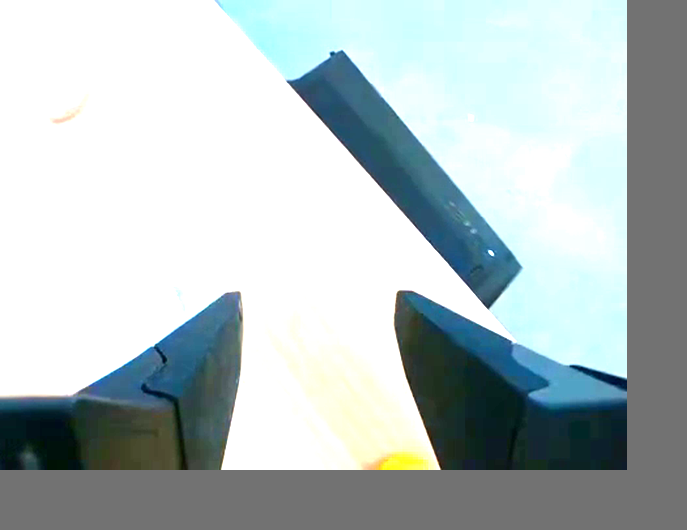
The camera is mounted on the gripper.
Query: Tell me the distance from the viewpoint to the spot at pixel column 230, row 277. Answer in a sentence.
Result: Measured from the camera, the spot at pixel column 230, row 277 is 15.8cm away.
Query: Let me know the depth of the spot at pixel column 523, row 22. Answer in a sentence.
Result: The scene depth at the spot at pixel column 523, row 22 is 125.6cm.
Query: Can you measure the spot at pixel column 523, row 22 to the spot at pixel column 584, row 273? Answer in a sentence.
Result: The direct distance between the spot at pixel column 523, row 22 and the spot at pixel column 584, row 273 works out to 73.3cm.
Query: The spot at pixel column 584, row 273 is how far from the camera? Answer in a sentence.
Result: The range from the camera to the spot at pixel column 584, row 273 is 113.7cm.
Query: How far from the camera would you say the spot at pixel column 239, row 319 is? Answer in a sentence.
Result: The distance between the lens and the spot at pixel column 239, row 319 is 9.3cm.
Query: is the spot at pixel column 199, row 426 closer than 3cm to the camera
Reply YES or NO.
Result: NO
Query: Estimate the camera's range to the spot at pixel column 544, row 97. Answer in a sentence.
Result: Judging by eye, the spot at pixel column 544, row 97 is 122.0cm from the camera.
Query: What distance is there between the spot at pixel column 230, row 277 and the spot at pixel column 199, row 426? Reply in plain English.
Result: Straight-line distance, the spot at pixel column 230, row 277 to the spot at pixel column 199, row 426: 9.4cm.
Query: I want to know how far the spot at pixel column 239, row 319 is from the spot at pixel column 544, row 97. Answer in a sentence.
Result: In the real scene, the spot at pixel column 239, row 319 and the spot at pixel column 544, row 97 are separated by 136.8cm, point to point.
